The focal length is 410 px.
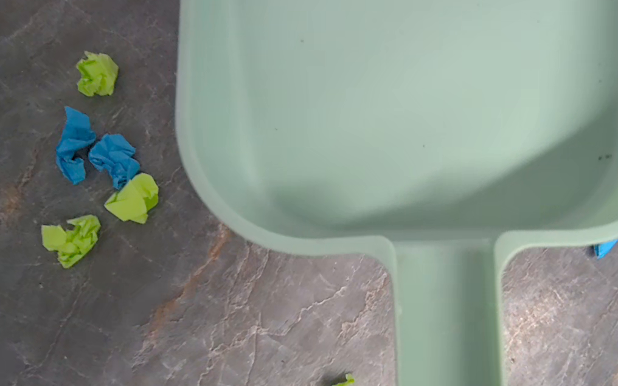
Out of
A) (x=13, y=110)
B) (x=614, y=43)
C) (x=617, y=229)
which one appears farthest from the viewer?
(x=13, y=110)

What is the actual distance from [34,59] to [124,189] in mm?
90

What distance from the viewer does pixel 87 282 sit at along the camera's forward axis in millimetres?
261

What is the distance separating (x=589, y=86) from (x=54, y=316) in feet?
0.938

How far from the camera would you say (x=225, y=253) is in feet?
0.858

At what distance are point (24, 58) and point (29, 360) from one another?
0.526 feet

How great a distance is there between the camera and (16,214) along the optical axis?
10.59 inches

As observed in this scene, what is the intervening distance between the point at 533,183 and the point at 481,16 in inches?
2.11

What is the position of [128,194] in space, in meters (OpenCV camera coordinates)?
(-0.097, 0.003, 0.257)

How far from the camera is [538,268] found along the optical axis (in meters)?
0.252

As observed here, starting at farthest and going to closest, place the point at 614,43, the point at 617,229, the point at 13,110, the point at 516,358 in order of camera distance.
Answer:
1. the point at 13,110
2. the point at 516,358
3. the point at 614,43
4. the point at 617,229

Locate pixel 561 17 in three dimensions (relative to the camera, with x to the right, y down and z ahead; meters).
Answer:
(0.082, -0.053, 0.127)

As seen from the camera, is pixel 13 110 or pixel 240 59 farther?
pixel 13 110

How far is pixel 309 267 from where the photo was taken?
25.8cm

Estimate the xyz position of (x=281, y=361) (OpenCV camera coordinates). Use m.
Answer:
(-0.015, 0.097, 0.249)

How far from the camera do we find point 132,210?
256 mm

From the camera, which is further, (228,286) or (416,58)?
(228,286)

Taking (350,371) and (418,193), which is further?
(350,371)

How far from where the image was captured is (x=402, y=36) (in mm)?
139

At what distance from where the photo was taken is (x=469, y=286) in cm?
9.2

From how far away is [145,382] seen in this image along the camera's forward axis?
0.250m

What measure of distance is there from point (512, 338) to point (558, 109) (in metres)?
0.176

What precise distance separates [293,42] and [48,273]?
0.669 feet
